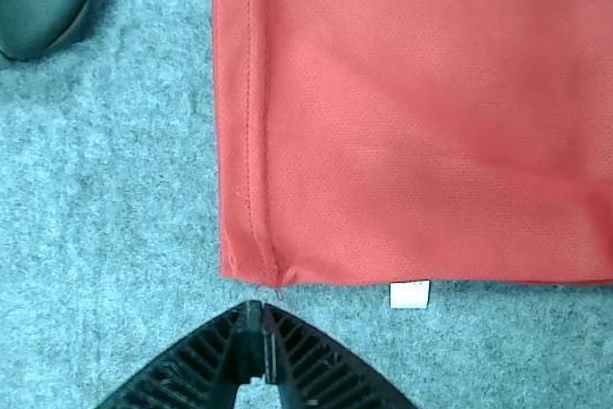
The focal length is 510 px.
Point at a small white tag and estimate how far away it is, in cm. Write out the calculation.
Pixel: (410, 294)
Edges: (389, 295), (428, 295)
Span in pixels = 428 − 389 = 39 px
Real span ≈ 1.5 cm
Distance = focal length × real span ÷ span in pixels = 510 × 1.5 ÷ 39 = 19.6 cm
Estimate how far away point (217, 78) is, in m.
0.195
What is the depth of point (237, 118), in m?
0.195
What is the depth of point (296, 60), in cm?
19.6
